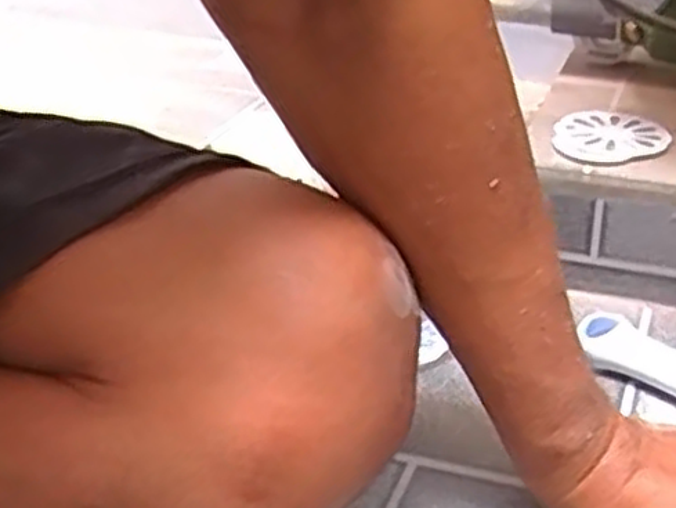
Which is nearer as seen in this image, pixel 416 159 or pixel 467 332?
pixel 416 159

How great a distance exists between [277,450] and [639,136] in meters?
0.377

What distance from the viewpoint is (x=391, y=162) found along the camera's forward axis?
0.331 metres

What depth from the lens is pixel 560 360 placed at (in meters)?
0.376

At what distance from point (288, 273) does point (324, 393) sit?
0.142ft

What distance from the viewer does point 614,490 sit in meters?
0.380

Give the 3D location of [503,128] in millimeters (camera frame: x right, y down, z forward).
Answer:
(61, -46, 330)

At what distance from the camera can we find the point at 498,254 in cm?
35.0

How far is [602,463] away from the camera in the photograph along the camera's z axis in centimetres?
38.7

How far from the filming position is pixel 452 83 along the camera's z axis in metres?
0.314

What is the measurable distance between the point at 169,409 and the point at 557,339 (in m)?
0.159

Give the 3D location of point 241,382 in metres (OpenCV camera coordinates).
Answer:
(-0.032, 0.043, 0.312)

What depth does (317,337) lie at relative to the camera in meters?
0.316

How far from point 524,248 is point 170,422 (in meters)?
0.146

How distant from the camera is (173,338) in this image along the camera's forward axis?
1.042 ft

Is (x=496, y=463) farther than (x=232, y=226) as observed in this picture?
Yes

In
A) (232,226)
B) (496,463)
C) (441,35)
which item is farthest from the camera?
(496,463)

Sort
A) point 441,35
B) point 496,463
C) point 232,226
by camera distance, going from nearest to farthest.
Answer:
point 441,35 → point 232,226 → point 496,463

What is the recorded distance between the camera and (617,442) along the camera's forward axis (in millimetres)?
391

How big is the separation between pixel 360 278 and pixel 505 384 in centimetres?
8.5

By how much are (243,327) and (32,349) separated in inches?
2.81

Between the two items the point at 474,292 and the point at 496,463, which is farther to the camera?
the point at 496,463

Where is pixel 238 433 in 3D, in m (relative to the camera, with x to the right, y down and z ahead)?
(-0.033, 0.060, 0.312)
